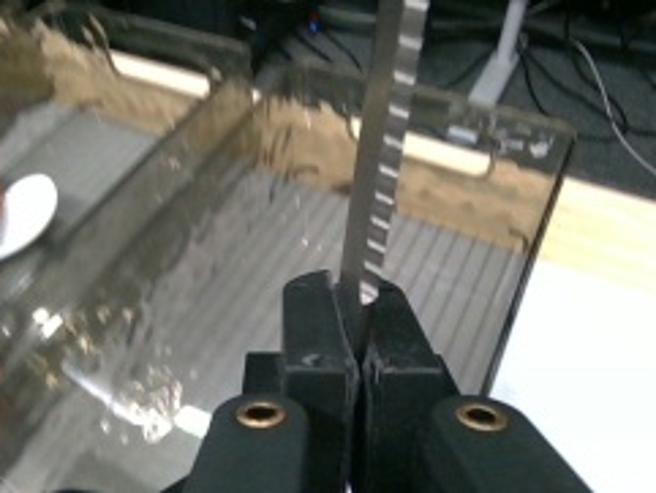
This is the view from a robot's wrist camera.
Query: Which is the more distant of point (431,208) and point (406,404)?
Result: Point (431,208)
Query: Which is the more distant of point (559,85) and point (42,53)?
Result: Point (559,85)
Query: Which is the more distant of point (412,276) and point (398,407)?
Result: Point (412,276)
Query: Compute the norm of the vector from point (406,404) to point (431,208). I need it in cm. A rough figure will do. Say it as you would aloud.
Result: Twenty-eight centimetres
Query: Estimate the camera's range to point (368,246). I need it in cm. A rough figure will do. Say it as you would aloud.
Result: Nine centimetres
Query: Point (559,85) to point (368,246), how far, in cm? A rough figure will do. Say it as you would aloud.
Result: One hundred sixty-eight centimetres
